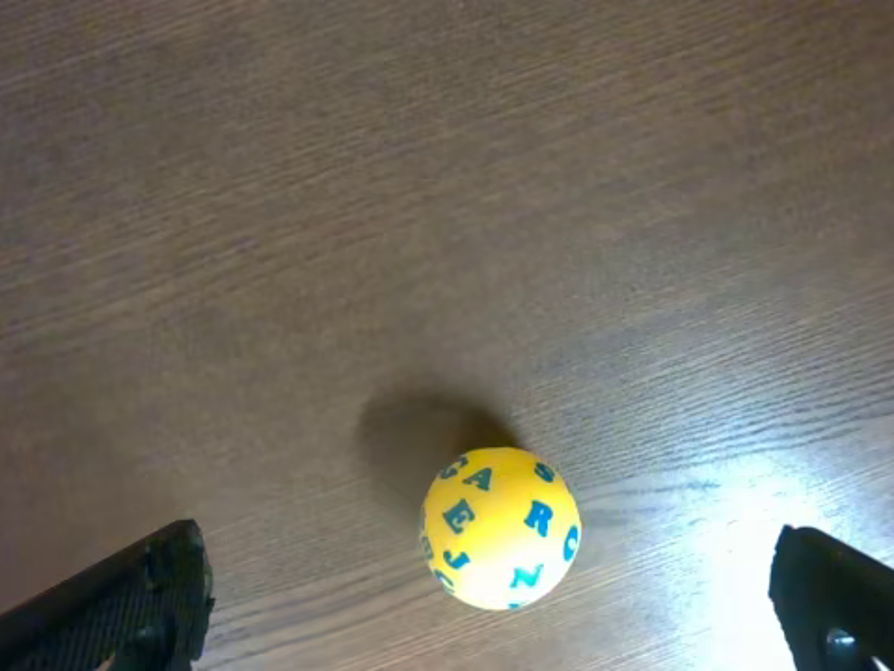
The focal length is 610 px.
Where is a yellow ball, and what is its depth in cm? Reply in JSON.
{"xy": [500, 522], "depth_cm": 22.7}
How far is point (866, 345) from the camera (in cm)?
29.6
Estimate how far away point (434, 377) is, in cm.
27.7
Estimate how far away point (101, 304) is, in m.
0.26
